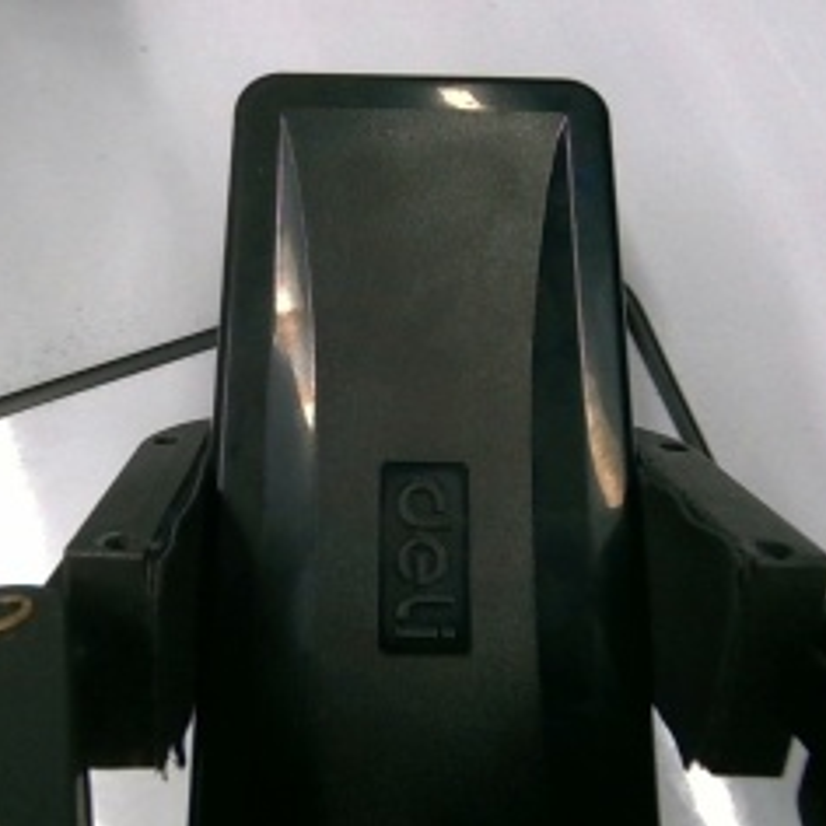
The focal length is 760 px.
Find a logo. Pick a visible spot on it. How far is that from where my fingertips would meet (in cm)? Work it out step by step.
Where the fingertips would meet: at (391, 464), depth: about 11.2 cm
Logo: at (421, 488), depth: about 7.8 cm
Ahead = object depth - fingertip depth = 7.8 - 11.2 = -3.4 cm
Right of the fingertips: about 0.0 cm
Down from the fingertips: about 0.1 cm
Total distance = sqrt(ahead^2 + right^2 + down^2) = sqrt((-3.4)^2 + 0.0^2 + 0.1^2) = 3.4 cm
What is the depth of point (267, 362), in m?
0.082
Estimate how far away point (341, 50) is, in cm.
14.3
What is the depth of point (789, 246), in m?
0.133
